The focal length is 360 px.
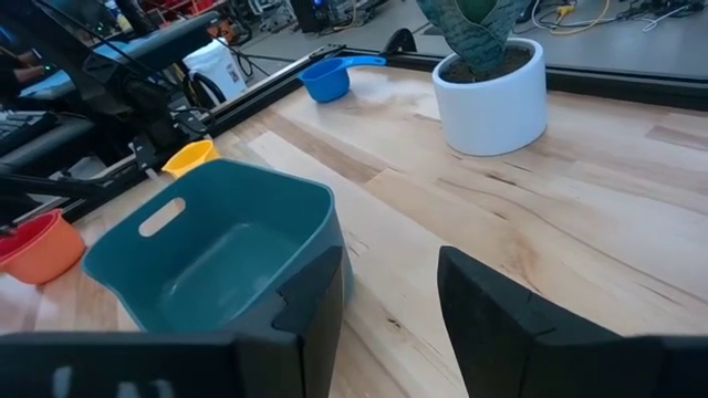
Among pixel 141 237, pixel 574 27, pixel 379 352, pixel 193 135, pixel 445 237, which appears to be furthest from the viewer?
pixel 574 27

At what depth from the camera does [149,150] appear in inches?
24.84

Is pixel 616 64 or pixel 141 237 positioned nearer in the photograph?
pixel 141 237

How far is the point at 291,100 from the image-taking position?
2.173 ft

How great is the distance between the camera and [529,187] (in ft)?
0.978

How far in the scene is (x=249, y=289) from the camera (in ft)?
1.023

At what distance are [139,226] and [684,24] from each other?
122.45 inches

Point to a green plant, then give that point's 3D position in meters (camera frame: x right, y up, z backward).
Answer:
[480, 44], at (0.105, 0.136, -0.309)

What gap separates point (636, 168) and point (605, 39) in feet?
9.150

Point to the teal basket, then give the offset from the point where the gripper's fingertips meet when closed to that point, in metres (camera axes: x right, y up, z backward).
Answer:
(211, 260), offset (-0.158, -0.040, -0.250)

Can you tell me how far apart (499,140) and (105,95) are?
0.569 metres

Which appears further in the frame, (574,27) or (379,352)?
(574,27)

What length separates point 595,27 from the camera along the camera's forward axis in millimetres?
2587

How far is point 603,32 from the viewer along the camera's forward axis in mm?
2480

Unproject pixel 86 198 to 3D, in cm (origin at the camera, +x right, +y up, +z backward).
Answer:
(-44.2, 0.6, -57.8)

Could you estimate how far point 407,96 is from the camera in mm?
509

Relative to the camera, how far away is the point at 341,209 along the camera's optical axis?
363 millimetres

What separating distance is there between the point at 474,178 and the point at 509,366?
28.2cm

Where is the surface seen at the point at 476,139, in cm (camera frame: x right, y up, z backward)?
(11.1, 5.9, -34.1)
